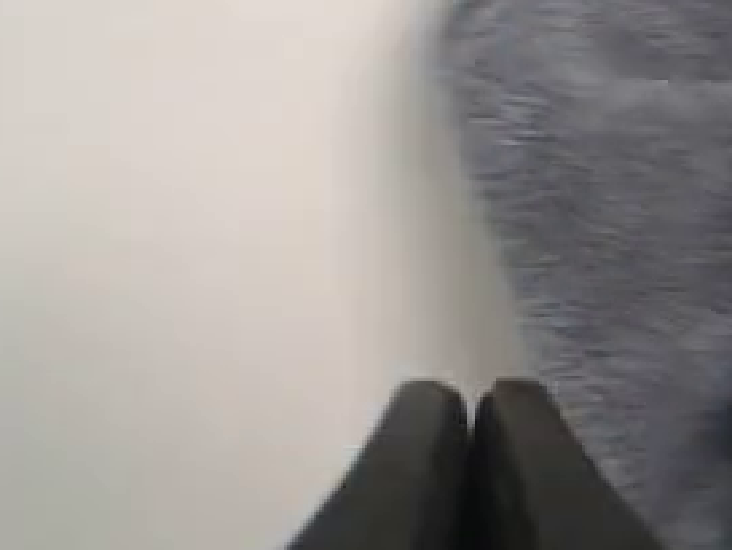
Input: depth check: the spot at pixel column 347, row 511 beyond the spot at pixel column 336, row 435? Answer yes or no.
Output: no
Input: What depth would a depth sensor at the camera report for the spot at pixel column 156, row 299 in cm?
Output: 27.0 centimeters
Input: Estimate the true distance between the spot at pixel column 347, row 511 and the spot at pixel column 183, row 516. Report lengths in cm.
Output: 18.3 centimeters
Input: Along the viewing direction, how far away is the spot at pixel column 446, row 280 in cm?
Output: 25.8 centimeters
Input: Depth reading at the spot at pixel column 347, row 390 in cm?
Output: 26.2 centimeters
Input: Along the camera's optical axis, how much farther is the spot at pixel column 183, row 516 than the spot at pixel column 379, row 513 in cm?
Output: 17.8 centimeters
